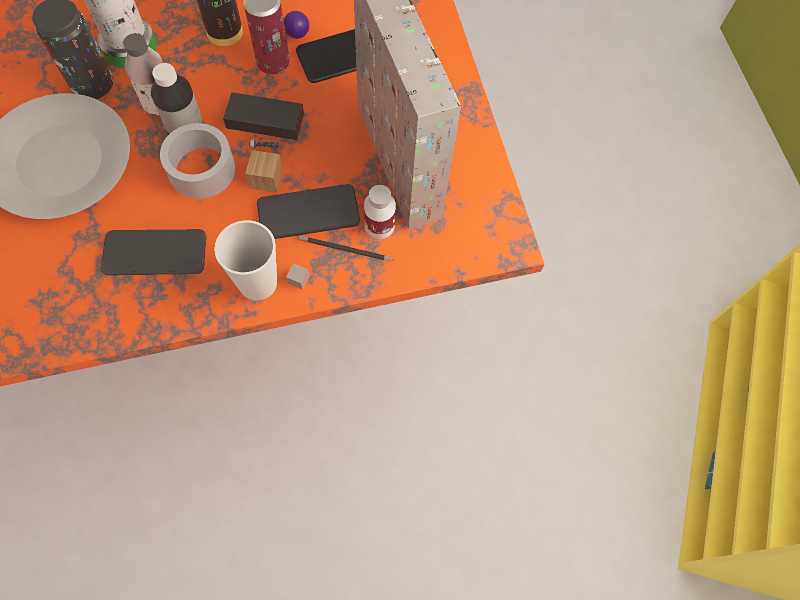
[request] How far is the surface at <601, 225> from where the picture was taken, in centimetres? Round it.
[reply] The surface at <601, 225> lies at roughly 198 centimetres from the camera.
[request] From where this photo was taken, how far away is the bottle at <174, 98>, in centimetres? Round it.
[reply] The camera is separated from the bottle at <174, 98> by 106 centimetres.
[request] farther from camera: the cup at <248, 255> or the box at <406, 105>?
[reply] From the camera's viewpoint, the farther of the cup at <248, 255> and the box at <406, 105> is the cup.
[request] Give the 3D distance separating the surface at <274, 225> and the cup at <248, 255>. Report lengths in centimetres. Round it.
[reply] The distance separating the surface at <274, 225> and the cup at <248, 255> is roughly 7 centimetres.
